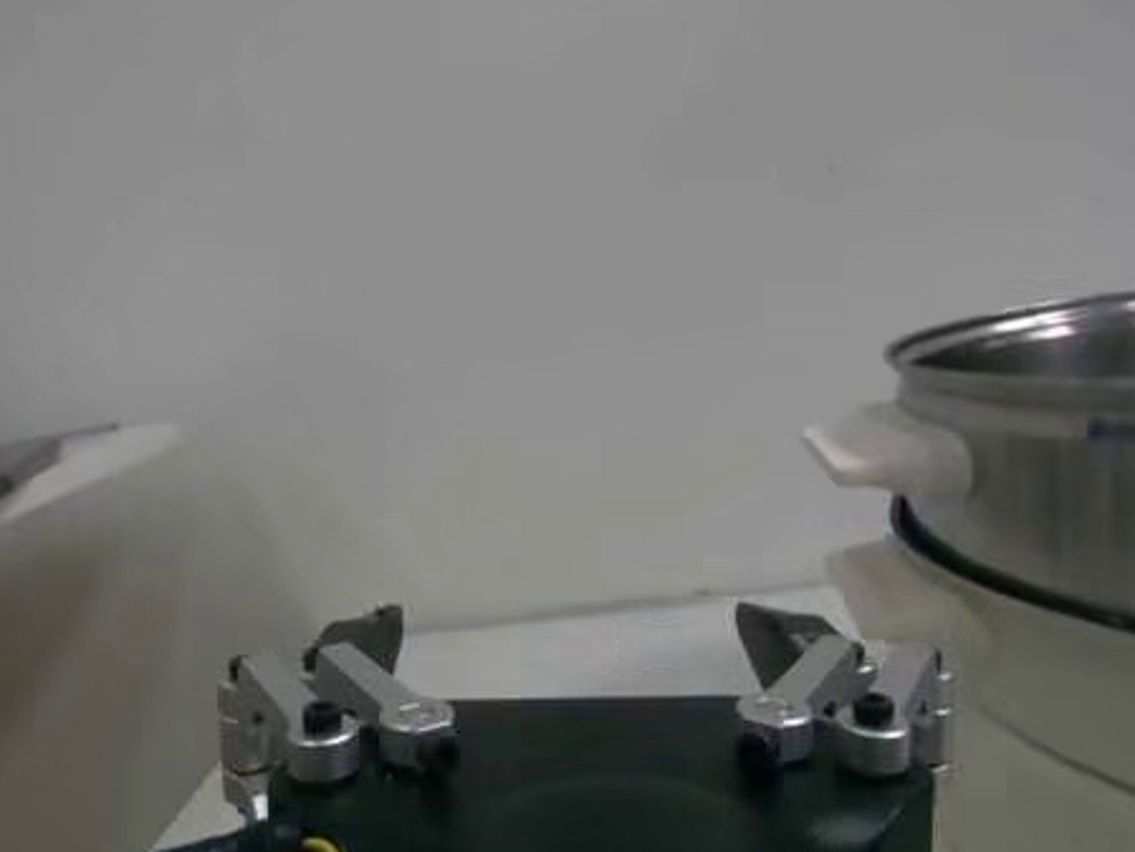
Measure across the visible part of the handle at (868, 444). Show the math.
Real span ≈ 6.1 cm
Endpoints: (804, 434), (969, 461)
Span in the image = √((969 - 804)² + (461 - 434)²) = 167 px
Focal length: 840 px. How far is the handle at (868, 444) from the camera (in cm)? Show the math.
Distance = focal length · real span / span in the image = 840 · 6.1 / 167 = 30.7 cm
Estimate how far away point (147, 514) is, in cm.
71.1
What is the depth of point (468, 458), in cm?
68.2
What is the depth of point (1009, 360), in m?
0.42
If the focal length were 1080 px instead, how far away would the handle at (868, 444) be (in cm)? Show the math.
Distance = focal length · real span / span in the image = 1080 · 6.1 / 167 = 39.4 cm
